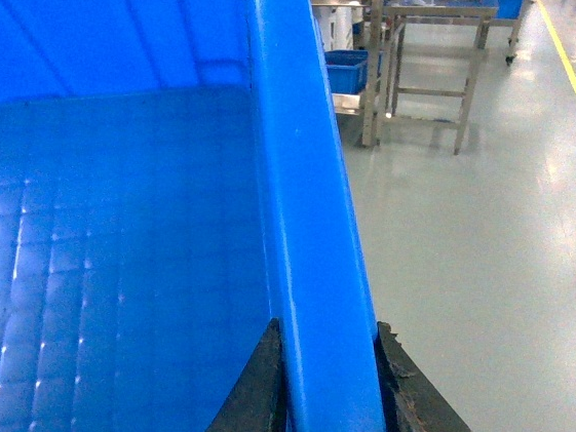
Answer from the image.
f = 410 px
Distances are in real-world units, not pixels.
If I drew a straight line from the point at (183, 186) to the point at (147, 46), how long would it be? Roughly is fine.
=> The distance is about 8 cm.
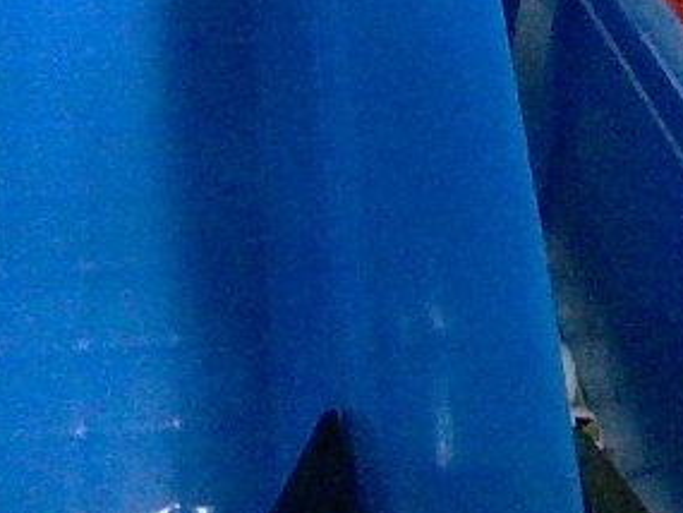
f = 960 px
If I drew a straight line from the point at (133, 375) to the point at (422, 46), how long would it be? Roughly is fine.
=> The distance is about 16 cm.
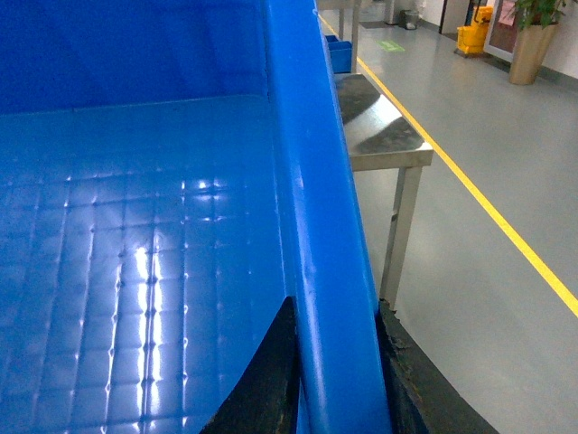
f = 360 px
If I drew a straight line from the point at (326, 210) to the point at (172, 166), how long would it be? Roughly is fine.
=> The distance is about 21 cm.
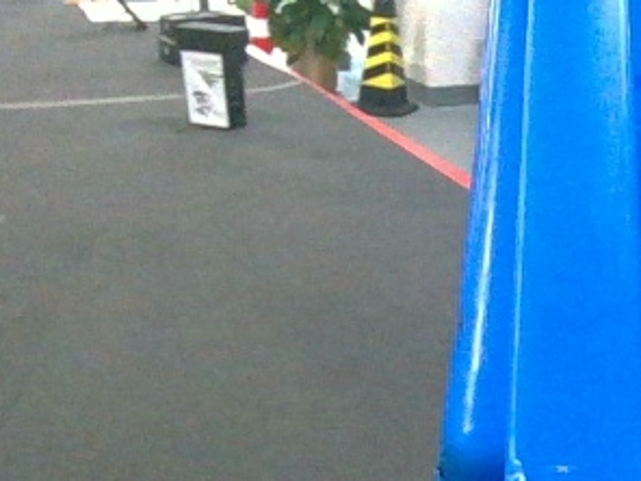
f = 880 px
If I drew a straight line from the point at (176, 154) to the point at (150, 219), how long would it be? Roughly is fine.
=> The distance is about 23 cm.
